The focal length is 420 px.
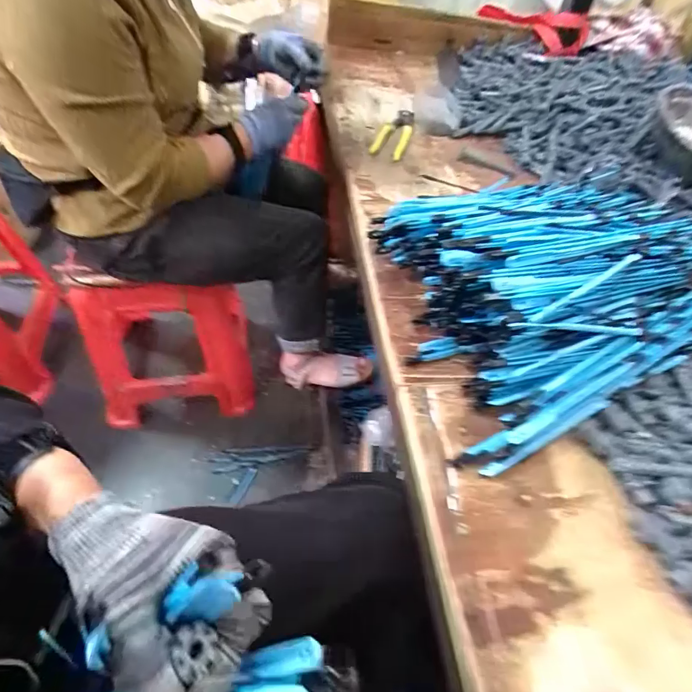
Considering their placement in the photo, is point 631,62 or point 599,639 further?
point 631,62

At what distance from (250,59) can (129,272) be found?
450mm

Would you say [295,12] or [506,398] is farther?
[295,12]

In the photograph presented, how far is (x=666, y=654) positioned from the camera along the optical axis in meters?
0.287

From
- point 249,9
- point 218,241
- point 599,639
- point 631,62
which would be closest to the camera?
point 599,639

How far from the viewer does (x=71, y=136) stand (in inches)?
21.13

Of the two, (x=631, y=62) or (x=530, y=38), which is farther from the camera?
(x=530, y=38)

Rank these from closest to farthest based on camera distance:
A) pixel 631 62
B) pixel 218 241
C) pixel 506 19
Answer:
pixel 218 241
pixel 631 62
pixel 506 19

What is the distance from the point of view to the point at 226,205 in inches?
30.46

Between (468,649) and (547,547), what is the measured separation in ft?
0.328

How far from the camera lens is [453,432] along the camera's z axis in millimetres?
377

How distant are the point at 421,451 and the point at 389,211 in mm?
321

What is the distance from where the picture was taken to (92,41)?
1.555ft

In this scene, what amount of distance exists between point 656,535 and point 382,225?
0.412 meters

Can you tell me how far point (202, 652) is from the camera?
0.203 meters

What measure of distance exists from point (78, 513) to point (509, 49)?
1.234 m

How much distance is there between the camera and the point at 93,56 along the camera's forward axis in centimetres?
48.8

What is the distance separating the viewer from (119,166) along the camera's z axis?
56.1cm

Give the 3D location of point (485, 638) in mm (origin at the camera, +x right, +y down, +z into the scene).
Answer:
(93, 195, 280)

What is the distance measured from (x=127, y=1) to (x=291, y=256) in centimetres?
43.9

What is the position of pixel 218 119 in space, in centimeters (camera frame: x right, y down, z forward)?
(-23.2, -41.0, 75.9)

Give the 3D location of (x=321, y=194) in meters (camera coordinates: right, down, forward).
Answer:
(-0.060, -0.366, 1.010)

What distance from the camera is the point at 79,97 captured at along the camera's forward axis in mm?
483
